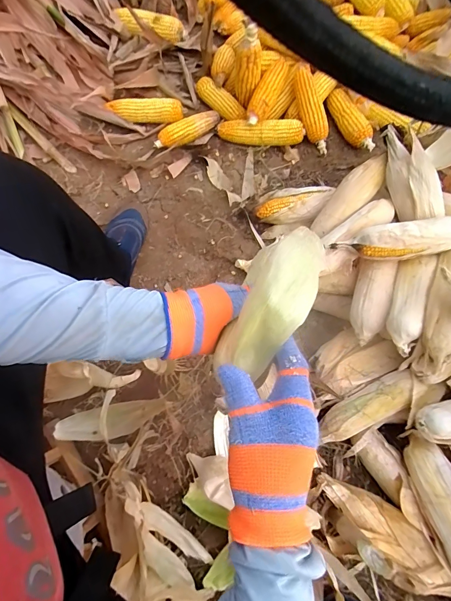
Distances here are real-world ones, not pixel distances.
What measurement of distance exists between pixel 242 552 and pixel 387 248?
0.527 meters

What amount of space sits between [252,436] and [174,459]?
406 mm

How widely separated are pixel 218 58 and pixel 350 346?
0.768 metres

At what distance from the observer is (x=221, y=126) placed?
0.826 metres

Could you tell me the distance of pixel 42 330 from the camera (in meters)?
0.273

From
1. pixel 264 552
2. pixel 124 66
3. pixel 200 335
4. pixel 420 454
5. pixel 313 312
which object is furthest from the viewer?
pixel 124 66

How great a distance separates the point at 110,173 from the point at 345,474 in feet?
2.775

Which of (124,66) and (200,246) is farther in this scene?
(124,66)

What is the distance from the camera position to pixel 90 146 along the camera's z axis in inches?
32.64

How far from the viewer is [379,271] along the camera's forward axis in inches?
24.14

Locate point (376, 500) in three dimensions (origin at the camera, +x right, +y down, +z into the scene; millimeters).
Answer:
(254, 337, 561)

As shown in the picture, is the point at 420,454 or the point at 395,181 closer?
the point at 420,454

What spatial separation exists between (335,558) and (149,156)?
902 mm

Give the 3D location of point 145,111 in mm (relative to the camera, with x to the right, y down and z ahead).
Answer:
(-199, -470, 830)

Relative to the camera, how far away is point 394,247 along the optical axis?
1.917 ft

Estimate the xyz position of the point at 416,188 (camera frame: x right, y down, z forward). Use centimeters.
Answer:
(34.3, -20.2, 59.9)

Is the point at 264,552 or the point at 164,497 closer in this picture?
the point at 264,552

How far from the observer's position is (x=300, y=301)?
27.6 cm

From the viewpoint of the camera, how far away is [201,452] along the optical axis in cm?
59.3

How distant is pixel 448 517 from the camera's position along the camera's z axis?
510 mm

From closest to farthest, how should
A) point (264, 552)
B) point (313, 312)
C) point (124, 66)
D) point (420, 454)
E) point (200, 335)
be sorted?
1. point (264, 552)
2. point (200, 335)
3. point (420, 454)
4. point (313, 312)
5. point (124, 66)

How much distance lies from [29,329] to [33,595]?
0.566ft

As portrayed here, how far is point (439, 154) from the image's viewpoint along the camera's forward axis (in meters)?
0.755
